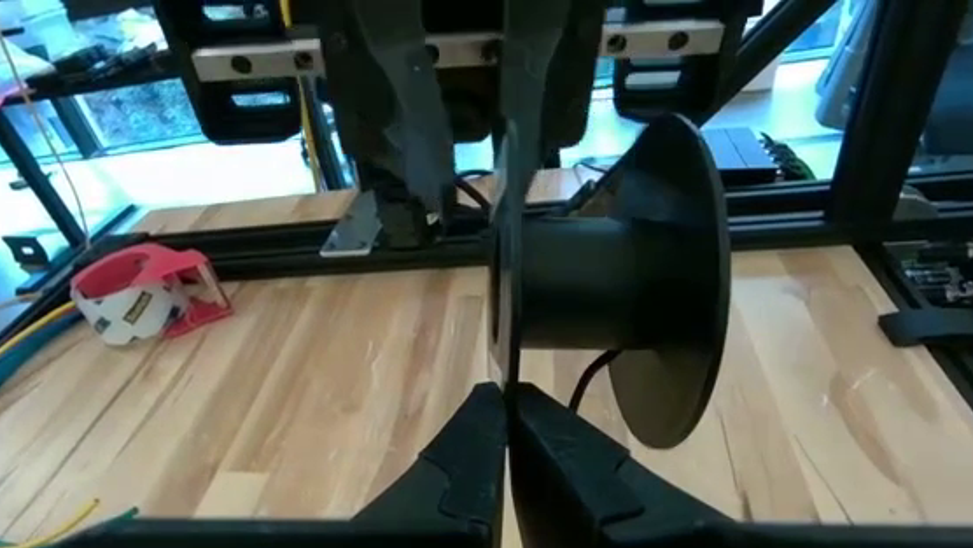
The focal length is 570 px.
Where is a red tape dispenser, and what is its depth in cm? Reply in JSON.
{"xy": [146, 295], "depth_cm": 49.6}
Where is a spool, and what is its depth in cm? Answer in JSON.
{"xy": [611, 281], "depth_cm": 12.2}
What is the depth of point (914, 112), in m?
0.378
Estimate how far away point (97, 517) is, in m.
0.366
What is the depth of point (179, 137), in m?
3.558
